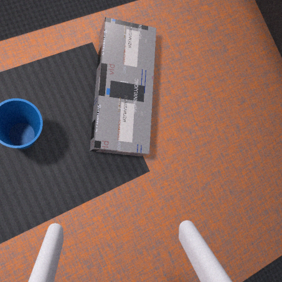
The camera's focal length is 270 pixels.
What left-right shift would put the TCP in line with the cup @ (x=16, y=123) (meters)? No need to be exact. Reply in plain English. Measured left/right from the fingertips, the cup @ (x=16, y=123) sits 0.15 meters left.
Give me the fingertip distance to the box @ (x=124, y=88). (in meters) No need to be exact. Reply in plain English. The Euclidean distance from the gripper fingertips to the box @ (x=124, y=88) is 0.33 meters.
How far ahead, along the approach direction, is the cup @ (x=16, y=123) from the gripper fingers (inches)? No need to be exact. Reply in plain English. Projected onto the approach axis, the distance from the fingertips to the cup @ (x=16, y=123) comes to 12 inches.
